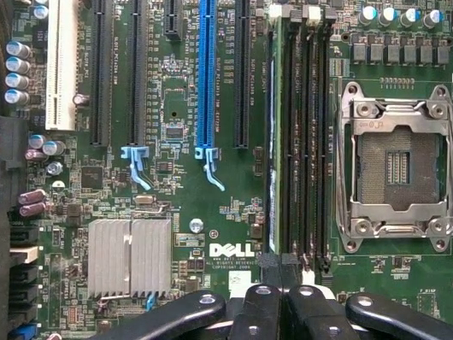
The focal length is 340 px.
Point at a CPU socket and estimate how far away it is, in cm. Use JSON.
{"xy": [399, 178], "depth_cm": 20.7}
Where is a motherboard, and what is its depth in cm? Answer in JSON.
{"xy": [236, 98], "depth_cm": 20.1}
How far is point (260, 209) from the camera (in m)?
0.204
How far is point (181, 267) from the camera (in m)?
0.200
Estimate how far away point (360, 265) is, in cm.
20.7
